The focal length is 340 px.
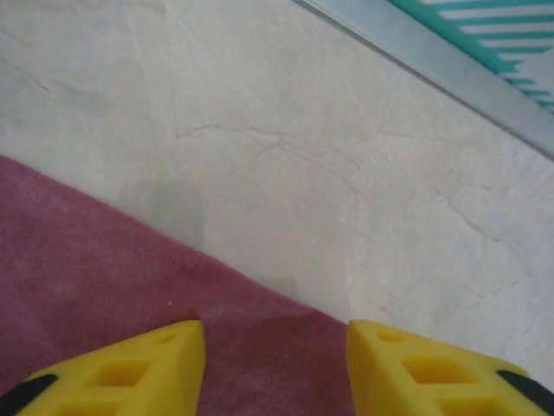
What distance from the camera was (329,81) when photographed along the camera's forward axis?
0.109 m

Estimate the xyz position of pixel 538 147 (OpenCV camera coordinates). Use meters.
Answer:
(0.117, -0.027, 0.147)

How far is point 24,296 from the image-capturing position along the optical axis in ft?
0.254

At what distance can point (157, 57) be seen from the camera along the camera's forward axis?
0.091 m

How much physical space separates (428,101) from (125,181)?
106 mm

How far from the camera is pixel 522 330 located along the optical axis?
136 millimetres

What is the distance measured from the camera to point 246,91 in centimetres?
10.0

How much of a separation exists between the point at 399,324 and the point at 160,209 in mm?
86

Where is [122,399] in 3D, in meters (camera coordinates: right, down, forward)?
(-0.025, 0.032, 0.057)

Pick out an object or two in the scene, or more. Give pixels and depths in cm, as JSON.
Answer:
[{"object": "metal rail", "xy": [415, 43], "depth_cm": 12.9}]

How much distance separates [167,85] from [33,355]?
0.244 ft

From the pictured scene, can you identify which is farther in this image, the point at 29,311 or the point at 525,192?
the point at 525,192

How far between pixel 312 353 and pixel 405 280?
0.137 ft

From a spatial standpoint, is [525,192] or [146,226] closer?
[146,226]

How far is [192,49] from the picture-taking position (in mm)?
95

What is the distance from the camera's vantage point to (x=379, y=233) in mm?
114

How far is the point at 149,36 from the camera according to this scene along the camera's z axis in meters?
0.091

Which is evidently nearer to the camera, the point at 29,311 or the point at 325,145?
the point at 29,311
